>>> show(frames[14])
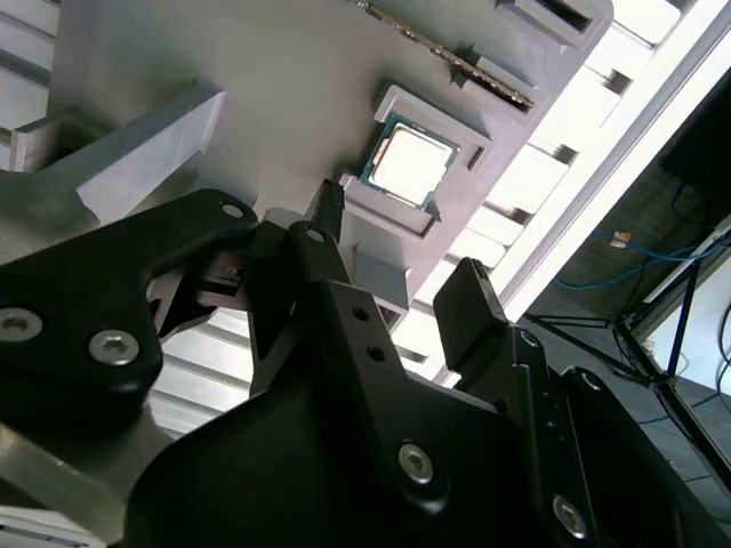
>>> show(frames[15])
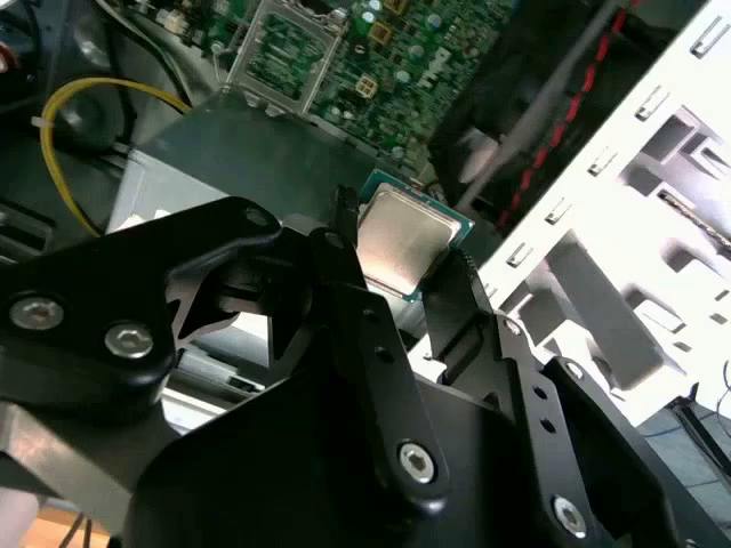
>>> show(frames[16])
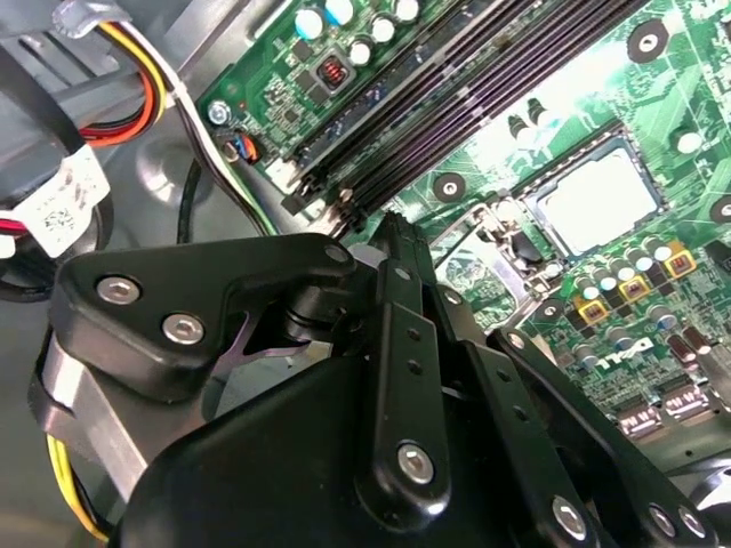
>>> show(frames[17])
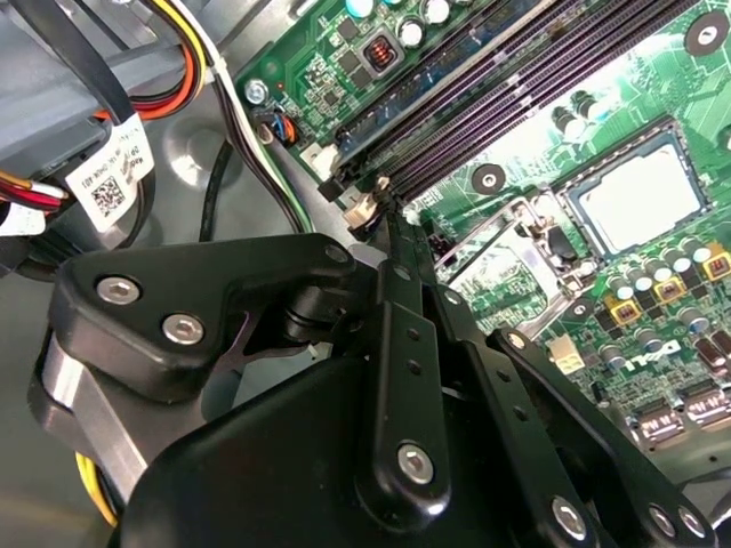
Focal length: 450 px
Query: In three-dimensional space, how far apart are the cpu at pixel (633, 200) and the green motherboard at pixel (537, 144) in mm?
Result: 39 mm
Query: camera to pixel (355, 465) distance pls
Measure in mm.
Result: 66 mm
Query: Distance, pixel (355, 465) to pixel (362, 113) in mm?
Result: 114 mm
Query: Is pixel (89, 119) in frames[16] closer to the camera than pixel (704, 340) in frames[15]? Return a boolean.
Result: true
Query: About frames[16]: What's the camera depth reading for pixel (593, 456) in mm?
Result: 95 mm
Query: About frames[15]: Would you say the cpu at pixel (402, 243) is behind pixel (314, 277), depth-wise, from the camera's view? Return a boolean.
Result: true
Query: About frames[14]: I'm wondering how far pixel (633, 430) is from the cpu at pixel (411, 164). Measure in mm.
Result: 152 mm
